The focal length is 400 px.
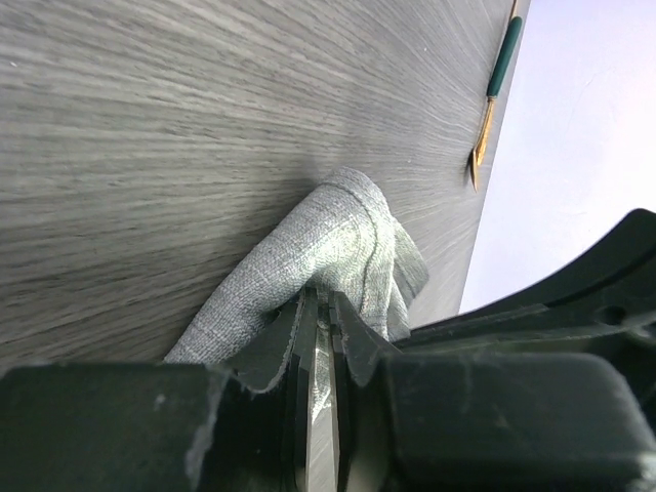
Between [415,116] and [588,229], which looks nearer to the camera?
[415,116]

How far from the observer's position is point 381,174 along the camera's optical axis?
21.8 centimetres

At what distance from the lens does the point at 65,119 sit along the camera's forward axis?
0.073 meters

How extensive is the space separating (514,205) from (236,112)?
624mm

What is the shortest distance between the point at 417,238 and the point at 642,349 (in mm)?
189

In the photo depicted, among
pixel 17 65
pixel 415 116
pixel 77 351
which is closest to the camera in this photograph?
pixel 17 65

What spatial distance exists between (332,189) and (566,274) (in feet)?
0.335

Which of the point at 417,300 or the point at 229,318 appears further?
the point at 417,300

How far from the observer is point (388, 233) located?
0.136 meters

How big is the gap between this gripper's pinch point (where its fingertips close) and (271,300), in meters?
0.033

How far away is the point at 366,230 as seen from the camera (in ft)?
0.427

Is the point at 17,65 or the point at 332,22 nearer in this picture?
the point at 17,65

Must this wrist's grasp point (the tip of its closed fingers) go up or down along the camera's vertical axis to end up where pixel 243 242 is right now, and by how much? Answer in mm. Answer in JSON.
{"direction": "up", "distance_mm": 20}

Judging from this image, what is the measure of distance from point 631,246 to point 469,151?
0.970ft

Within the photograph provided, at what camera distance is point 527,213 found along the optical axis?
63.6 cm

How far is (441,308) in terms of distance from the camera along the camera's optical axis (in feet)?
1.648

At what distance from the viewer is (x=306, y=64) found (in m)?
0.134

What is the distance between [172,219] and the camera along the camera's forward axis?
0.329 feet

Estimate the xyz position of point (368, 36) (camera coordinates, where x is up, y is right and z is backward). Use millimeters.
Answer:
(89, 16, -167)

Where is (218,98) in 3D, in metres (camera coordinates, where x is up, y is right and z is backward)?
(0.039, -0.029, -0.104)

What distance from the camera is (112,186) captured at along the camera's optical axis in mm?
84

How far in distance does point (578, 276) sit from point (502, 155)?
21.35 inches

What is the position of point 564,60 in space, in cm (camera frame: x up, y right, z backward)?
(27.6, 34.7, -58.7)

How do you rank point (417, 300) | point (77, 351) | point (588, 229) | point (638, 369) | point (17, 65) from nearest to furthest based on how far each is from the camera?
1. point (17, 65)
2. point (77, 351)
3. point (638, 369)
4. point (417, 300)
5. point (588, 229)

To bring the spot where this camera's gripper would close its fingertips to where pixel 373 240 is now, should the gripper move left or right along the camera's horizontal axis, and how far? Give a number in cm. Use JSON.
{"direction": "right", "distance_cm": 1.8}

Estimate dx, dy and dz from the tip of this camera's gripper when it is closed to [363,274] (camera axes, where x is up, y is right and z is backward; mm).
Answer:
(9, 15, 11)
